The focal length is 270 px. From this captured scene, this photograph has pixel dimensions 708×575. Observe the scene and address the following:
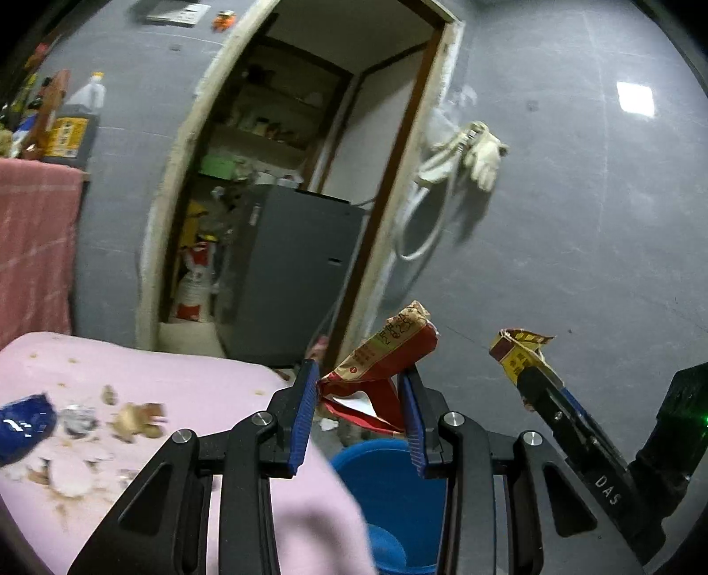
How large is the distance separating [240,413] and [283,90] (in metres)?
2.155

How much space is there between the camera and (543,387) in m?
0.122

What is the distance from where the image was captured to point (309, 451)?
0.264 meters

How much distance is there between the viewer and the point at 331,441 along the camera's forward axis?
94.2cm

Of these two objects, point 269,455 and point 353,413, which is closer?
point 269,455

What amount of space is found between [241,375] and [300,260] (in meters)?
0.863

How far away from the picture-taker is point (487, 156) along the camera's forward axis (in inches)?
26.16

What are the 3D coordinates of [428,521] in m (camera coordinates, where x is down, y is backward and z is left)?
(0.456, -0.402, -0.148)

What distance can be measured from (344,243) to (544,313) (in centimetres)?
93.7

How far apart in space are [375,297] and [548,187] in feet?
2.260

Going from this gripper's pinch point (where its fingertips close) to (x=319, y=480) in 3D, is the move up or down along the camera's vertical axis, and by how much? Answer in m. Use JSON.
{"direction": "down", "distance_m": 0.145}

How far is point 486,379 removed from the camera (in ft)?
2.256

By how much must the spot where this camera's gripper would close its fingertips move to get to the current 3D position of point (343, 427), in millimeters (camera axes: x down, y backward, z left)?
(487, -883, 51)

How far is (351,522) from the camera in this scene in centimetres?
18.6

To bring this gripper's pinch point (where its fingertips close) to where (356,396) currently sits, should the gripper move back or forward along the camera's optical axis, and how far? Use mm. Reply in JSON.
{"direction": "back", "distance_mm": 23}

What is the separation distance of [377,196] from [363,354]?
963mm

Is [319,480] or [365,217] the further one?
[365,217]

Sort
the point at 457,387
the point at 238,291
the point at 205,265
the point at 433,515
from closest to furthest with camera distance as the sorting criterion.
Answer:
the point at 433,515, the point at 457,387, the point at 238,291, the point at 205,265

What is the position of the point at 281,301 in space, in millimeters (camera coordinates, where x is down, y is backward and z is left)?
(14, -1180, 330)

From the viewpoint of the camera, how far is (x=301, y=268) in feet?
3.877

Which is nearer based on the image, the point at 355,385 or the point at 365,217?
the point at 355,385

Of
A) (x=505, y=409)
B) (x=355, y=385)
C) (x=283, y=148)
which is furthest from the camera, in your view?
(x=283, y=148)

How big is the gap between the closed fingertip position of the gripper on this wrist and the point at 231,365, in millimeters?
315

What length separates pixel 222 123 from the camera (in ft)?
4.661

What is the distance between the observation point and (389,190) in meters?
0.926

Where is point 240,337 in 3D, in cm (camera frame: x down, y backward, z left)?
(17.4, -112.7, 51.7)

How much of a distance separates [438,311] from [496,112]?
76.7 centimetres
